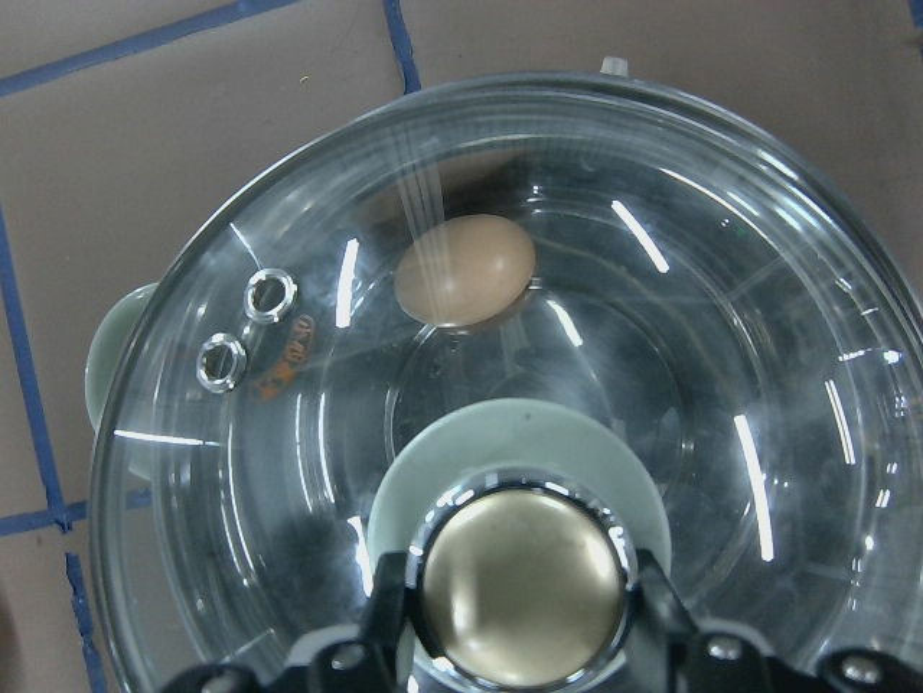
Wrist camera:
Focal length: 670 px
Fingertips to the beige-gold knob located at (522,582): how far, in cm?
Approximately 2.6 cm.
